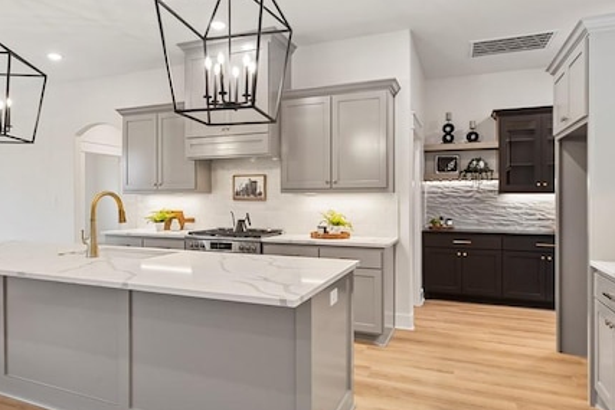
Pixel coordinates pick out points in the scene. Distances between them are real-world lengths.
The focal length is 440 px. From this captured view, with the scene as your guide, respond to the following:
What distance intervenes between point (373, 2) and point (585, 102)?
1.84 metres

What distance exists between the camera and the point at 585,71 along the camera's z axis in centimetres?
280

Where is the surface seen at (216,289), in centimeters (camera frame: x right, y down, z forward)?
(-39, 36, 184)

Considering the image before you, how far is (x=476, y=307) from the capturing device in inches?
209

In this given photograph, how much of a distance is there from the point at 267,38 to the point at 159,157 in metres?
1.89

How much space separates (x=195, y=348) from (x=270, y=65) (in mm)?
3010

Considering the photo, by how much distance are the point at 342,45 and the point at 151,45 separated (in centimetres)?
206

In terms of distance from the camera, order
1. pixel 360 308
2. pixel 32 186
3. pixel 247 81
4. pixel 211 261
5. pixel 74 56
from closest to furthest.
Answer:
pixel 247 81, pixel 211 261, pixel 360 308, pixel 74 56, pixel 32 186

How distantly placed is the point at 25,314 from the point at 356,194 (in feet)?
10.3

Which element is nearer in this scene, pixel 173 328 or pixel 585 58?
pixel 173 328

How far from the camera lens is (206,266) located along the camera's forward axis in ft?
7.93

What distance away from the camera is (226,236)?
14.3ft

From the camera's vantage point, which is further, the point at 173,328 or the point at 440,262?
the point at 440,262

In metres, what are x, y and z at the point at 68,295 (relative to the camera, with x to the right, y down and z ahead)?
(-1.39, 0.53, 2.42)

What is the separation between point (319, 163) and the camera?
4369 mm

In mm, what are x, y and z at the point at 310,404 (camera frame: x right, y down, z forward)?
(7, 898, 1956)

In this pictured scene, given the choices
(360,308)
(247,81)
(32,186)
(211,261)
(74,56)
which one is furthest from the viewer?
(32,186)

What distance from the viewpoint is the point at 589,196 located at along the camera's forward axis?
2.80m

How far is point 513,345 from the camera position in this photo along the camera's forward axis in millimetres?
3936

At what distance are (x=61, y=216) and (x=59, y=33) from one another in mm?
2776

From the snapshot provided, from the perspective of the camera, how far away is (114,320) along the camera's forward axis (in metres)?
2.31

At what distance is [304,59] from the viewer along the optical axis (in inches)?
189

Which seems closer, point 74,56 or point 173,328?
point 173,328
